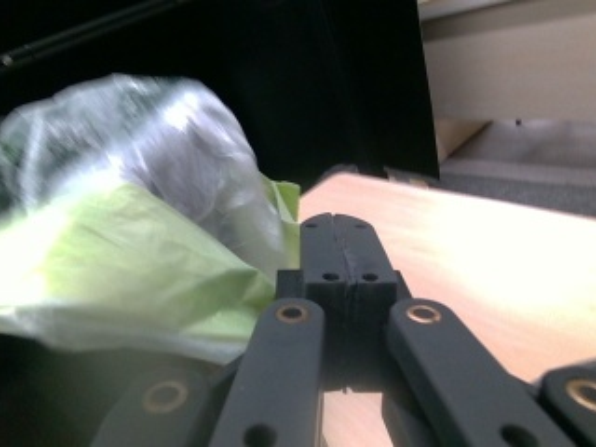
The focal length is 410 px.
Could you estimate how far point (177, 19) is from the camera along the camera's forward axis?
1.294 meters

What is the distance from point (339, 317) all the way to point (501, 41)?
1659 millimetres

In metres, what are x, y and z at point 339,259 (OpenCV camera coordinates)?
(0.010, 0.008, 0.092)

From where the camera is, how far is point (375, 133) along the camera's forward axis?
1.681 metres

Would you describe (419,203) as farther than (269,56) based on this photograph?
No

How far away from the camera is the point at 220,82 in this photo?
1.448m

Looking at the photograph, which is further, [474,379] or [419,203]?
[419,203]

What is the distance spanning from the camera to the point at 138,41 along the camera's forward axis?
1.232 m

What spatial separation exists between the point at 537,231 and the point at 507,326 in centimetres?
13.2

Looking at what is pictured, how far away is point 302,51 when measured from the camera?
1618 millimetres

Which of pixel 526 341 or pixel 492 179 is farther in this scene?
pixel 492 179

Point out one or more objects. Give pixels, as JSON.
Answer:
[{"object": "bag", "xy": [90, 231]}]

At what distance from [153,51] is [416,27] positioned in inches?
32.67

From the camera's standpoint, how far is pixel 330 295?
8.2 cm

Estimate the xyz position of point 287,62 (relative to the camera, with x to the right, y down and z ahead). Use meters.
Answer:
(-0.041, -0.638, 1.595)

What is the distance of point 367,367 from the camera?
8.5cm

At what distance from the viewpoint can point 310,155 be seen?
1812 mm

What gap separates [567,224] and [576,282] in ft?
0.280
